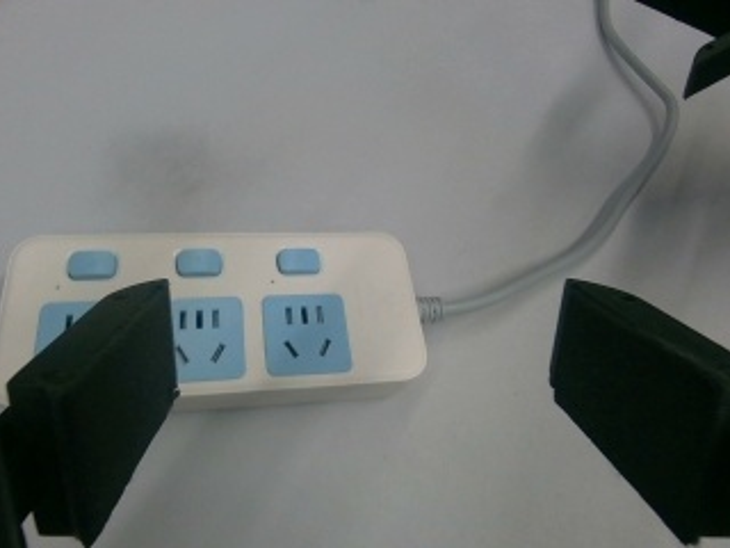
Of the two, the spot at [621, 266] and the spot at [288, 498], the farther is the spot at [621, 266].
The photo places the power strip seen at [213, 318] at a depth of 7.7 inches.
From the camera's viewpoint, the farther of the spot at [101, 291] and the spot at [39, 197] is the spot at [39, 197].
